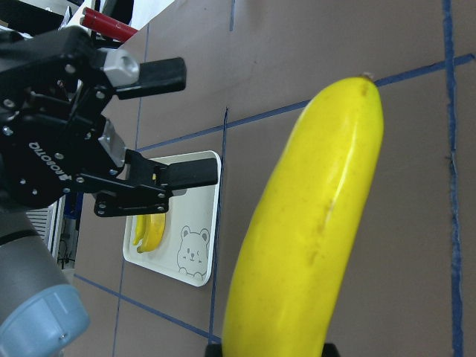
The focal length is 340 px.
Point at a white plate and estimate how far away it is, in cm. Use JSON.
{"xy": [190, 217], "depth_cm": 72.7}
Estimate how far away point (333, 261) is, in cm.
11.6
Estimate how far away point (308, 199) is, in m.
0.12
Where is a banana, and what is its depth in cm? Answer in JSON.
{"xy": [298, 242], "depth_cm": 11.5}
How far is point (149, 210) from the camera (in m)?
0.30
